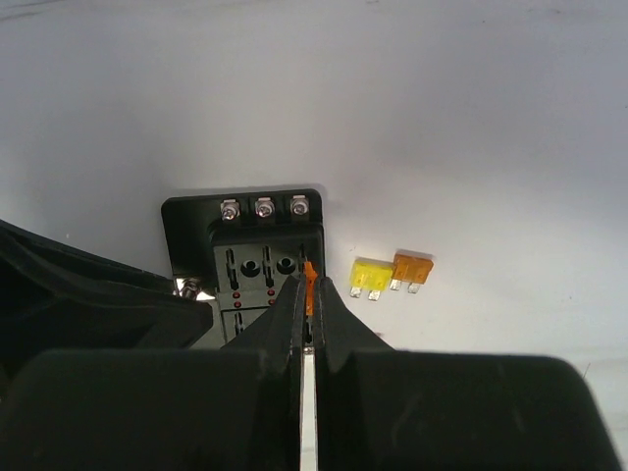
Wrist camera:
Subtracting the depth of the surface at 128,52 from that of the surface at 531,289 gives 2.1 inches.
